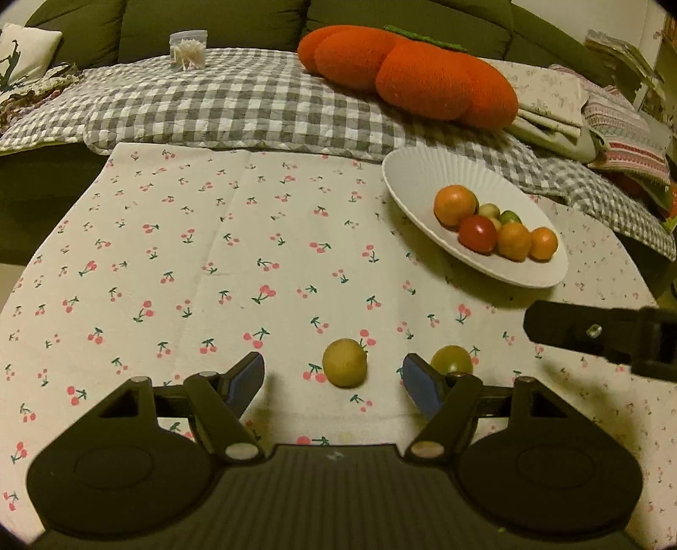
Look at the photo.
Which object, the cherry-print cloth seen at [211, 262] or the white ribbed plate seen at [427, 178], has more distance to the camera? the white ribbed plate
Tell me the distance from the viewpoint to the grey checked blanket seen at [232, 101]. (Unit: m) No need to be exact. Around 0.32 m.
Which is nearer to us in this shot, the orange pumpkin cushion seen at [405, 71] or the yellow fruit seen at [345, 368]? That's the yellow fruit.
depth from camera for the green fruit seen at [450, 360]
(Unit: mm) Roughly 173 mm from the viewpoint.
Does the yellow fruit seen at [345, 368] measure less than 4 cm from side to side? yes
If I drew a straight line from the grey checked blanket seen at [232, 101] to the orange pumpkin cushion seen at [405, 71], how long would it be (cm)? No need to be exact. Around 21 cm, point to point.
